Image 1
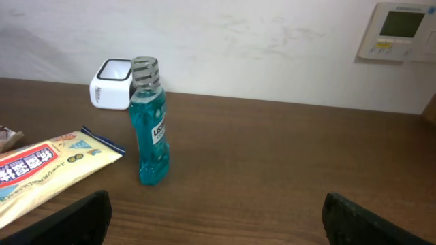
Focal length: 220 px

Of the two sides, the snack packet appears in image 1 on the left.
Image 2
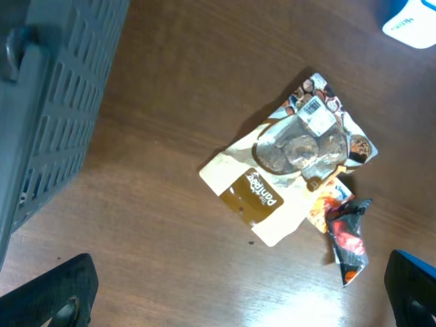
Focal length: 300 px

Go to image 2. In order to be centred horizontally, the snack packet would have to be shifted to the left.
